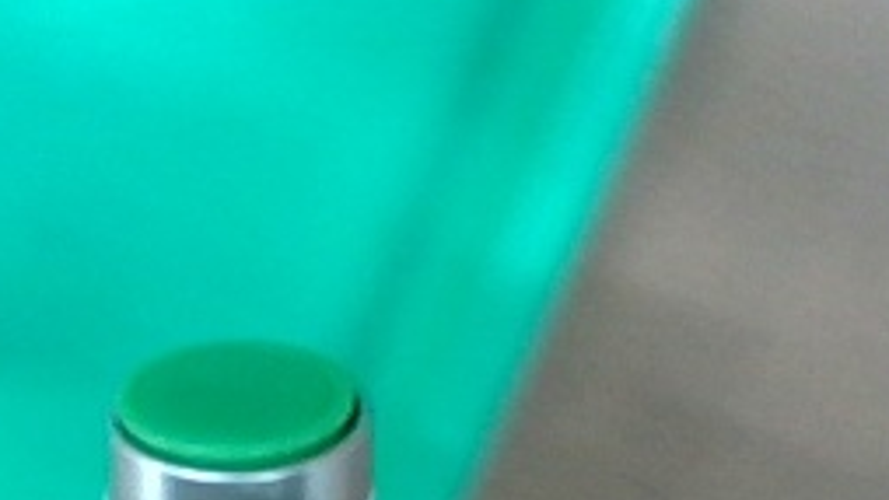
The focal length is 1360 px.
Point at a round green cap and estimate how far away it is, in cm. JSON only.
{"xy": [222, 403], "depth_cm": 14.4}
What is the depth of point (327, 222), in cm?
24.8
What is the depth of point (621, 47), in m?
0.21
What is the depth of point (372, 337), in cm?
25.1
